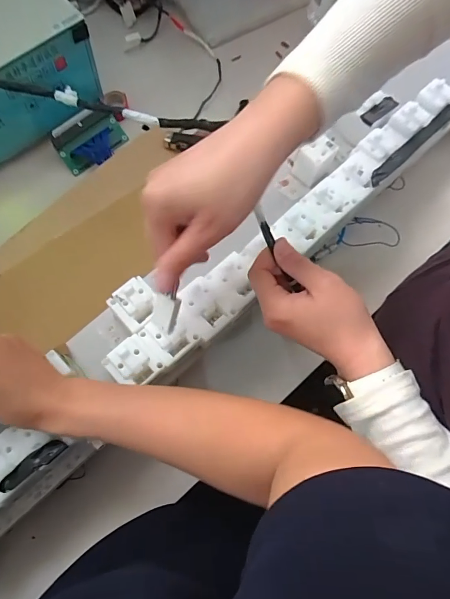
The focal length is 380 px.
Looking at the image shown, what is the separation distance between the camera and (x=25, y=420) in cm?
28.2

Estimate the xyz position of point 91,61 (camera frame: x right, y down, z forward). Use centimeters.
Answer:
(-19.8, -34.2, 56.2)

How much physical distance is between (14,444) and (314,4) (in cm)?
77.9

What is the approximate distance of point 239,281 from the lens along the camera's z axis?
0.40 m

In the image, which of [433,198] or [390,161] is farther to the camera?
[433,198]

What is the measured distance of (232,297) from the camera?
0.39 m

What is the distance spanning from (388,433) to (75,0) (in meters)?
0.86

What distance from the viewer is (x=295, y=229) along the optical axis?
42.2 centimetres

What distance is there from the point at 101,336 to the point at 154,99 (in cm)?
48.0

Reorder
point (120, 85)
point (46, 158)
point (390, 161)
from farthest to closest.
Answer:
point (120, 85), point (46, 158), point (390, 161)

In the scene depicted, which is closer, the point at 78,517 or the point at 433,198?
the point at 78,517

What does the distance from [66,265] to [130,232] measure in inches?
4.15

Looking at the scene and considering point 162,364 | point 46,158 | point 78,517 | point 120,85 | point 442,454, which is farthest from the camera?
point 120,85

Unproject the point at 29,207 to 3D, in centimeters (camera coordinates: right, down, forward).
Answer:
(-31.4, -14.5, 58.0)

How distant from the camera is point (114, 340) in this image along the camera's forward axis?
397mm

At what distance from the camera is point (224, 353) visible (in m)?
0.52

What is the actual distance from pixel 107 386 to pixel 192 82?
0.58 m

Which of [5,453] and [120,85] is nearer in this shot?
[5,453]

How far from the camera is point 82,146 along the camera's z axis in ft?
1.81

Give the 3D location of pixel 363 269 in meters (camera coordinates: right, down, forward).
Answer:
(0.181, -0.036, 0.552)

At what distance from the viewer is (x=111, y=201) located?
0.54 metres

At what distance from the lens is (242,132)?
265mm

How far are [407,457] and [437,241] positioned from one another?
1.294ft
